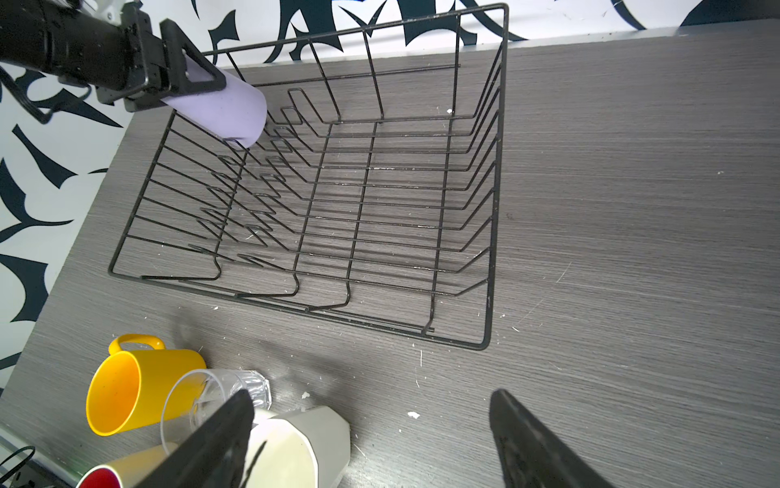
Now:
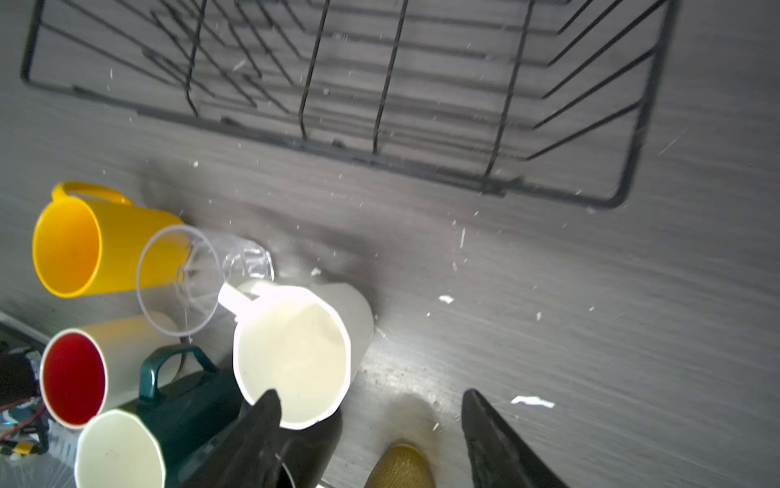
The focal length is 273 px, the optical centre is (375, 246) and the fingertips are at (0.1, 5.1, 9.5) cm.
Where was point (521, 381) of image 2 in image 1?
out of view
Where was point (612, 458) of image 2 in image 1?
out of view
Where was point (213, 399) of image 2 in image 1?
out of view
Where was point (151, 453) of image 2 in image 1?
out of view
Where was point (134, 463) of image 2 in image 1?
out of view
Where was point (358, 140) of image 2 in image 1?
[337, 283]
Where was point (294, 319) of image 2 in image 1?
[281, 448]
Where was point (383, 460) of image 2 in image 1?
out of view
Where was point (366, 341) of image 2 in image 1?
[340, 466]
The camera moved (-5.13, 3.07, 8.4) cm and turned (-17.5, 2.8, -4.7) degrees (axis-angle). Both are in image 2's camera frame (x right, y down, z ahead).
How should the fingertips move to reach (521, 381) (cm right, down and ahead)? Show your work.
Same point in image 1: out of view, so can't triangulate
Depth by eye: about 24.4 cm
Right of the camera: about 13.1 cm
Down from the camera: about 11.3 cm
Offset = (right, down, depth) - fingertips = (13.1, 11.3, 24.4) - (0.1, 5.1, 9.5) = (13.0, 6.2, 14.9) cm
Between the fingers? no
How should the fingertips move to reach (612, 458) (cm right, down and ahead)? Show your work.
Same point in image 1: out of view, so can't triangulate
Depth by eye: about 22.7 cm
Right of the camera: about 19.8 cm
Down from the camera: about 16.5 cm
Offset = (right, down, depth) - fingertips = (19.8, 16.5, 22.7) - (0.1, 5.1, 9.5) = (19.7, 11.4, 13.2) cm
Between the fingers? no
